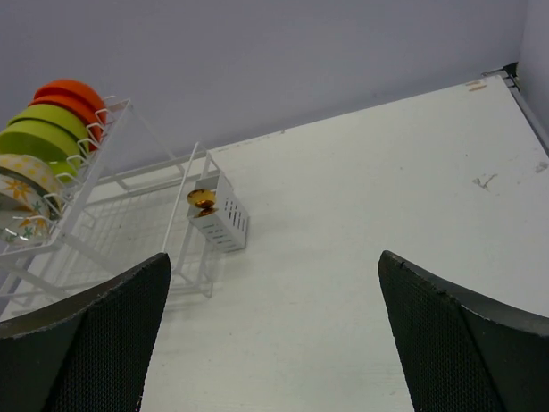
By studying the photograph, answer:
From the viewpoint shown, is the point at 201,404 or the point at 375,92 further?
the point at 375,92

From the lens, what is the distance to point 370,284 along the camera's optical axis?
0.50 metres

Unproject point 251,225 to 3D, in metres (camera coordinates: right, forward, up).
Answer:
(-0.044, 0.663, -0.037)

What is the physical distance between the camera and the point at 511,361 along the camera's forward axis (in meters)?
0.07

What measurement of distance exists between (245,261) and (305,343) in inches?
7.31

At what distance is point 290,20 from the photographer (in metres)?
0.65

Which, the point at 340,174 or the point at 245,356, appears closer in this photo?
the point at 245,356

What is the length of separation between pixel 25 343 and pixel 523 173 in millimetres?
628

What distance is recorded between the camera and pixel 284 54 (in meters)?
0.70

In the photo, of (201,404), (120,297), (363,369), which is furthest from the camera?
(201,404)

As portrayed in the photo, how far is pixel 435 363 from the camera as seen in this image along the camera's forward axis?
9.6 cm

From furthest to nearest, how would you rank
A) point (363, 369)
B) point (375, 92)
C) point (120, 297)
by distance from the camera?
1. point (375, 92)
2. point (363, 369)
3. point (120, 297)

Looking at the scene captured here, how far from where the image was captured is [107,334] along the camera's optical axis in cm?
9.4

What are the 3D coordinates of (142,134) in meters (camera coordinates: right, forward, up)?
(-0.334, 0.890, 0.180)

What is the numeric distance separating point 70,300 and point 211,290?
52.7 centimetres

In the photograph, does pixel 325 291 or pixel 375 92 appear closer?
pixel 325 291

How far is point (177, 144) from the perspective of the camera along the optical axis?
0.90 m

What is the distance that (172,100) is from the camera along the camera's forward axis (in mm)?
800

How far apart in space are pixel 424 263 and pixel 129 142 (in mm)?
761

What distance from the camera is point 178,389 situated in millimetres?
513

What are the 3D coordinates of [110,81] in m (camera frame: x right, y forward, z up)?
(-0.359, 0.768, 0.271)

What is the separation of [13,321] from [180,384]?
1.665ft

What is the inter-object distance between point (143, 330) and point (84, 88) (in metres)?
0.57
